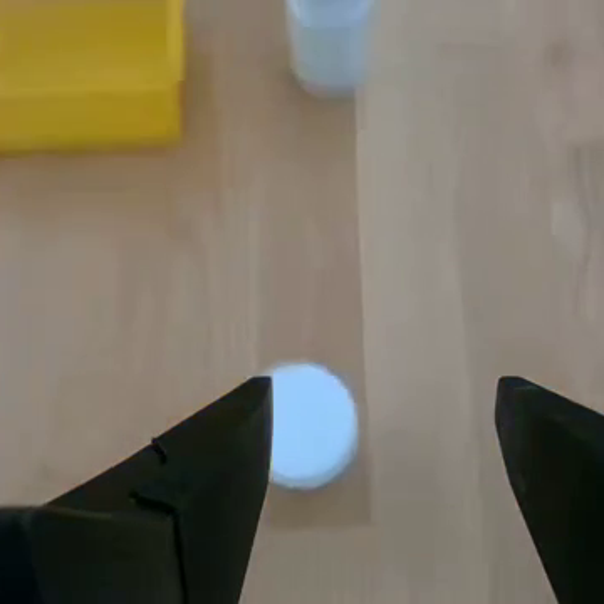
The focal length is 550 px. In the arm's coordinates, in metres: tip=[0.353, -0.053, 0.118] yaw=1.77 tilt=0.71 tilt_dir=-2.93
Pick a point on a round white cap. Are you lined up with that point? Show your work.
Round white cap: pixel (314, 410)
Where the gripper would land if it went straight down: (357, 453)
Offset right in the picture ≈ -0.016 m
Offset up in the picture ≈ 0.007 m
Picture right, in the arm's axes = (cos(yaw), sin(yaw)) = (cos(1.77), sin(1.77)) = (-0.198, 0.980)
Picture up, in the arm's axes = (-sin(yaw), cos(yaw)) = (-0.980, -0.198)
Move = offset right × picture right + offset up × picture up = -0.016 × (-0.198, 0.980) + 0.007 × (-0.980, -0.198) = (-0.004, -0.017) m
Target = tip + move = (0.353, -0.053) + (-0.004, -0.017) = (0.349, -0.070) m
Distance to move = √((-0.004)² + (-0.017)²) = 0.017 m
Lined up (within 0.02 m)? 0.017 < 0.02, so yes
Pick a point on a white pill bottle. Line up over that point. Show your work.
White pill bottle: pixel (333, 56)
Where the gripper would land if it went straight down: (357, 453)
Offset right in the picture ≈ -0.010 m
Offset up in the picture ≈ 0.186 m
Picture right, in the arm's axes = (cos(yaw), sin(yaw)) = (cos(1.77), sin(1.77)) = (-0.198, 0.980)
Picture up, in the arm's axes = (-sin(yaw), cos(yaw)) = (-0.980, -0.198)
Move = offset right × picture right + offset up × picture up = -0.010 × (-0.198, 0.980) + 0.186 × (-0.980, -0.198) = (-0.180, -0.047) m
Target = tip + move = (0.353, -0.053) + (-0.180, -0.047) = (0.173, -0.100) m
Distance to move = √((-0.180)² + (-0.047)²) = 0.186 m
Already lined up (within 0.02 m)? 0.186 ≥ 0.02, so no
